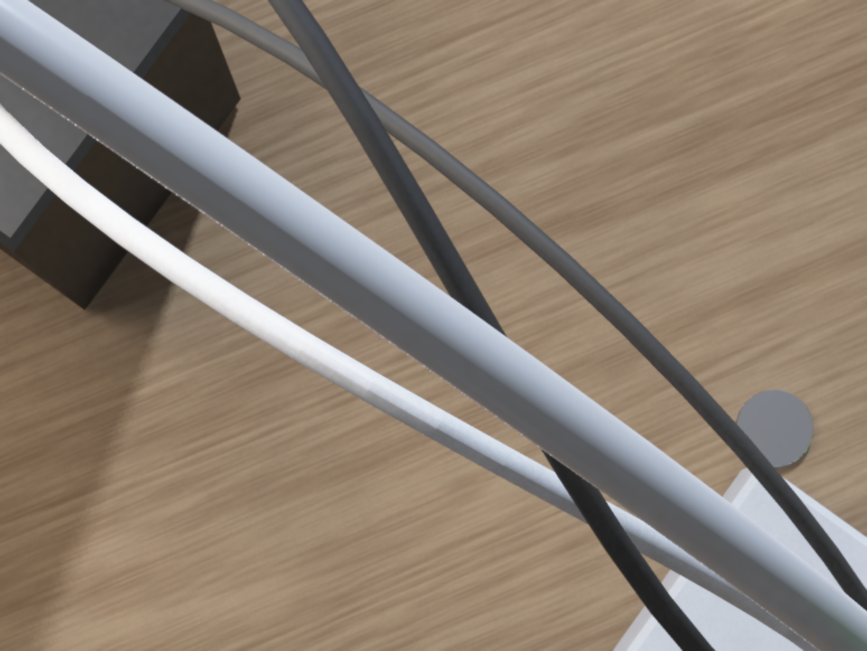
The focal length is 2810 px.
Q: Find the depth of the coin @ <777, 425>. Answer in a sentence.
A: It's roughly 73.2cm from the lens.
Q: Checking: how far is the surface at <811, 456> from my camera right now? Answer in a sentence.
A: The surface at <811, 456> sits about 73.3cm away.
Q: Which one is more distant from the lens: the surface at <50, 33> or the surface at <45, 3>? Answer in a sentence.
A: I think the surface at <45, 3>.
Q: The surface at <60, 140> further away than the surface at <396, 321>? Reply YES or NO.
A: YES
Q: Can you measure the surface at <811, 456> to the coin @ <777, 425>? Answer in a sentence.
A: I'd say 1.2cm.
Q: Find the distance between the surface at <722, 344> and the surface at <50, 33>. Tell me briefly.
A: Around 36.8cm, point to point.
